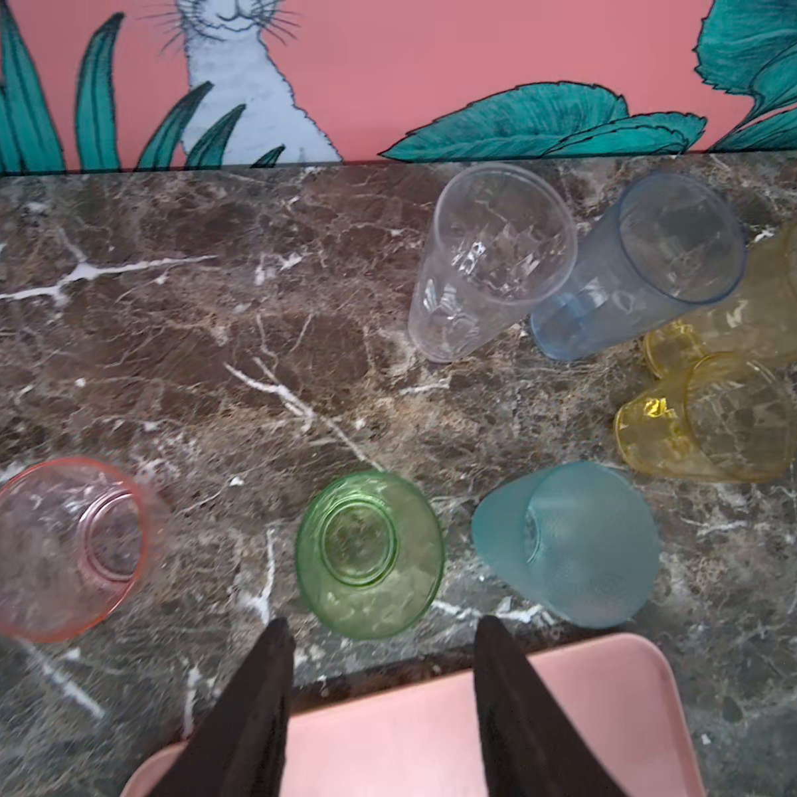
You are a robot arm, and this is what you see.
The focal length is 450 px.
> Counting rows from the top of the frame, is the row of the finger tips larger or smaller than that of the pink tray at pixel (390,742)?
smaller
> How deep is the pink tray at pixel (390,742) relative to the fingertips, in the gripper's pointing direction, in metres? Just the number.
0.108
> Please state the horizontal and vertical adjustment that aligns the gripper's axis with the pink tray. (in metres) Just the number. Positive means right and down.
0.010, 0.250
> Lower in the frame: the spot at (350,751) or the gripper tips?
the spot at (350,751)
